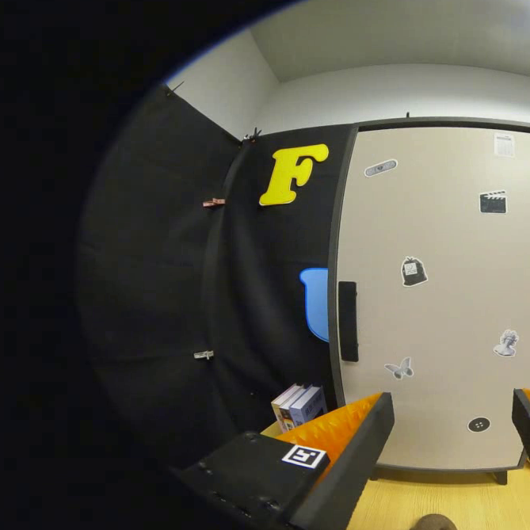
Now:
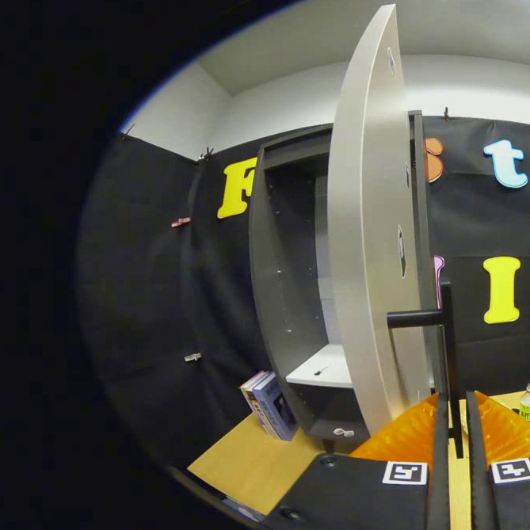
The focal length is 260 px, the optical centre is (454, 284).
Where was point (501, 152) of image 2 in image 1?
out of view
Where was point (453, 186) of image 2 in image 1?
hidden
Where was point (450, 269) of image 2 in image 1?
hidden
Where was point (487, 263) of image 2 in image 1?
out of view
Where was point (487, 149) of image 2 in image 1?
out of view
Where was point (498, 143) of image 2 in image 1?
out of view
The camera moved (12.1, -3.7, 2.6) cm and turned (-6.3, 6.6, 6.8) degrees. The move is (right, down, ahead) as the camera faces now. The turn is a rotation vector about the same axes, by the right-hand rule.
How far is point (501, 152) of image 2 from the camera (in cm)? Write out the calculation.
Same point in image 1: out of view, so can't triangulate
Depth ~ 101.4 cm
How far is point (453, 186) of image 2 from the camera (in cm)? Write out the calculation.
Same point in image 1: hidden, so can't triangulate
Depth ~ 99.7 cm
